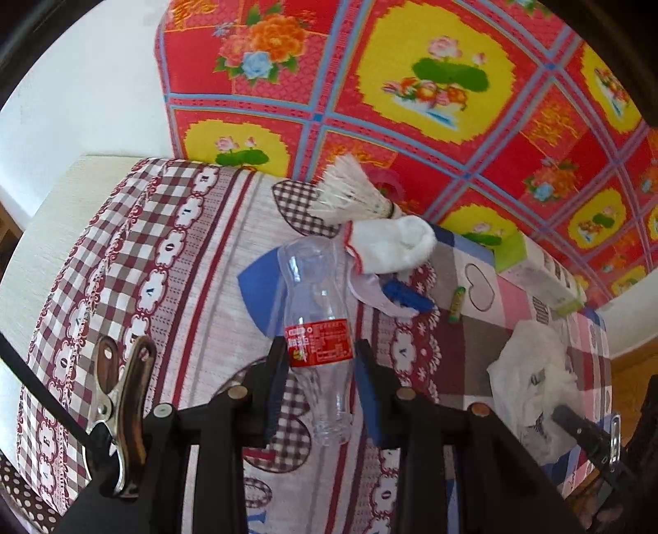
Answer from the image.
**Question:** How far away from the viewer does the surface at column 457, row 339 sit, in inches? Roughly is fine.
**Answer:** 8 in.

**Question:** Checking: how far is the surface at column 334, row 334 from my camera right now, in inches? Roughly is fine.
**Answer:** 4 in.

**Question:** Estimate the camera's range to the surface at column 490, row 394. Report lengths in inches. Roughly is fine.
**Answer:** 7 in.

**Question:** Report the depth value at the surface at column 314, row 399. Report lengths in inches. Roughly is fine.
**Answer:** 4 in.

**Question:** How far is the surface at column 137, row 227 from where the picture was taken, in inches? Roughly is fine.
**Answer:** 7 in.

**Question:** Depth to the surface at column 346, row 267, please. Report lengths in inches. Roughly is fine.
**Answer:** 8 in.

